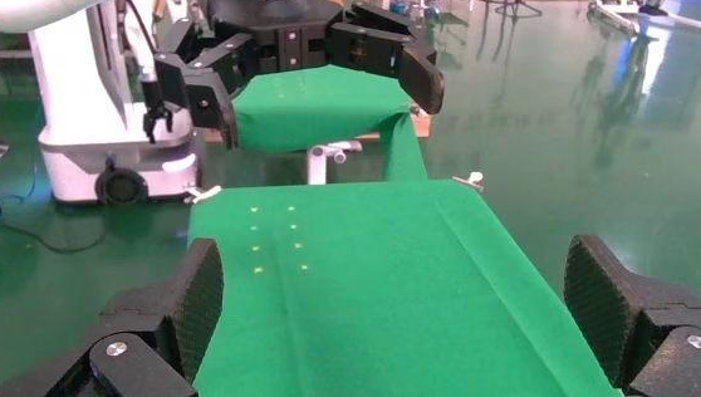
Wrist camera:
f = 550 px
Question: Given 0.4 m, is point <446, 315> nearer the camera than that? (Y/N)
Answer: N

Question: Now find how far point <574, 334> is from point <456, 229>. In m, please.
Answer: 0.29 m

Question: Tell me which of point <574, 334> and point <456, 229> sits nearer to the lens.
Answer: point <574, 334>

